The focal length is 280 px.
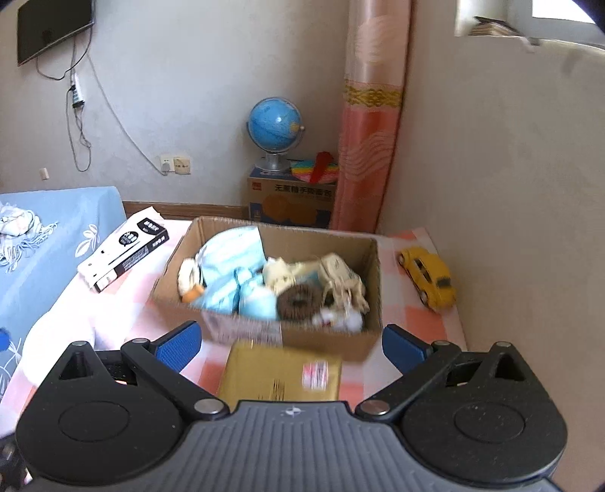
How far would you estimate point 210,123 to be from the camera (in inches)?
43.59

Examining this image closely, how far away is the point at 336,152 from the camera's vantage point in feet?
3.770

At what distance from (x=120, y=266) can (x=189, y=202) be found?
111.4 centimetres

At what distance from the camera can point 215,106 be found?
41.44 inches

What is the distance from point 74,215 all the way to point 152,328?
615mm

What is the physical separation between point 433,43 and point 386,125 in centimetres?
29.5

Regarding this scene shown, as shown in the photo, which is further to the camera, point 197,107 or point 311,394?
point 197,107

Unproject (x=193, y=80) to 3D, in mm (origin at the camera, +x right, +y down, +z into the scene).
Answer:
(-428, -767, 975)

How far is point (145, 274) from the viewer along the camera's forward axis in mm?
372

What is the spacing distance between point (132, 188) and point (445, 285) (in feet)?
5.118

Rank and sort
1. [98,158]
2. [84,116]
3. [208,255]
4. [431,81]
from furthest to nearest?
[98,158] > [84,116] > [431,81] > [208,255]

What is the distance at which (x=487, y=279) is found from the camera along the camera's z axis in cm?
27.9

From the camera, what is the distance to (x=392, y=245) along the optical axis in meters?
0.437

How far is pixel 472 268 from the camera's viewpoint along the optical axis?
0.315 meters

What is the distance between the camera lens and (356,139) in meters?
0.705

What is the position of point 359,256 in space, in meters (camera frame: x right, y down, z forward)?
(0.082, -0.005, 0.343)

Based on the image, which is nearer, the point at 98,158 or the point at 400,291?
the point at 400,291

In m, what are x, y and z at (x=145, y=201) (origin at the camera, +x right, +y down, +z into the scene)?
(-0.829, -0.327, 1.409)

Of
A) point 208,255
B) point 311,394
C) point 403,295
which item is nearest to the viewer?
point 311,394

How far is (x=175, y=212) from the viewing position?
142.3cm

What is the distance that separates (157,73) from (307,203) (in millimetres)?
905

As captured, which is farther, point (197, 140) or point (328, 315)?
point (197, 140)

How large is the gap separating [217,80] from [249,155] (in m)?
0.375
